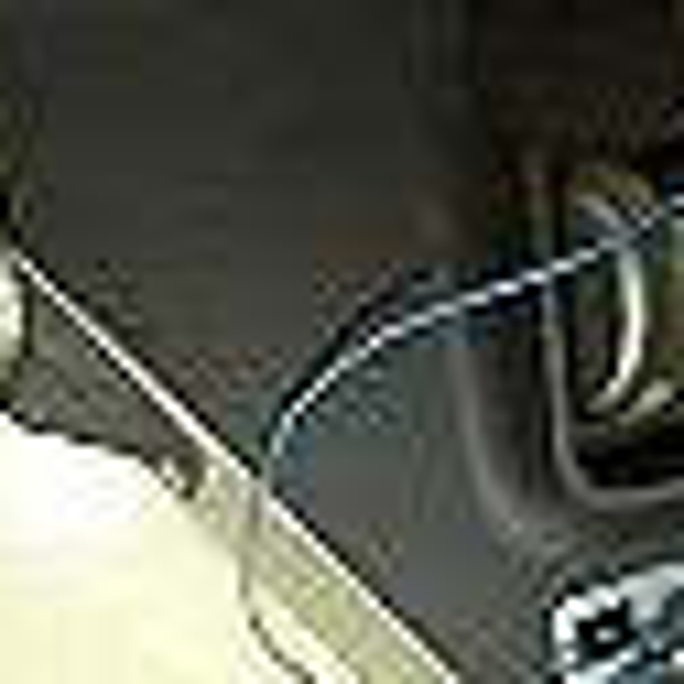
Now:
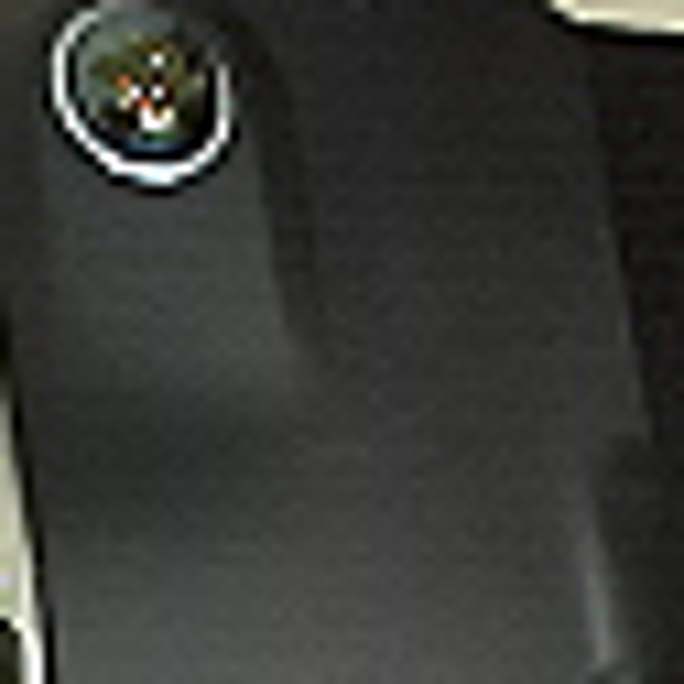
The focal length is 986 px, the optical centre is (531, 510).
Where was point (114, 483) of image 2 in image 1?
[32, 53]
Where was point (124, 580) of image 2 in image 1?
[48, 133]
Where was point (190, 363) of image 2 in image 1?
out of view
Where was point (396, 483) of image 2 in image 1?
[261, 72]
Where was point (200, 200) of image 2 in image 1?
out of view
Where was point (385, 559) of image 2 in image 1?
[255, 134]
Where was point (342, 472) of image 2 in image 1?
[216, 60]
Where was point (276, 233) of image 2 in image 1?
out of view
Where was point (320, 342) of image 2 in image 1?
out of view
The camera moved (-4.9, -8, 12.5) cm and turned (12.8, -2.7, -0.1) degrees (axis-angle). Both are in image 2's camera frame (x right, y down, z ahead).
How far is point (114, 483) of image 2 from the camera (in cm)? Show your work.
Match in image 1: (32, 53)
Lens distortion: small
Without the rotation = (32, 53) rotated by (-12.8, 2.7, 0.1) degrees = (123, 305)
Shift in y = 305 − 483 = -178 px
Pixels from centre = 305 − 510 = -205 px
Depth = (focal length × move down − pixels from centre × move ahead) ÷ shift = (986 × (-8) − (-205) × 12.5) ÷ (-178) = (-7888 − (-2562.5)) ÷ (-178) = -5325.5 ÷ (-178) = 29.9 cm
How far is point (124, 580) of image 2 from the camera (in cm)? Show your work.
Match in image 1: (48, 133)
Lens distortion: small
Without the rotation = (48, 133) rotated by (-12.8, 2.7, 0.1) degrees = (130, 374)
Shift in y = 374 − 580 = -206 px
Pixels from centre = 374 − 510 = -136 px
Depth = (focal length × move down − pixels from centre × move ahead) ÷ shift = (986 × (-8) − (-136) × 12.5) ÷ (-206) = (-7888 − (-1700)) ÷ (-206) = -6188 ÷ (-206) = 30.0 cm
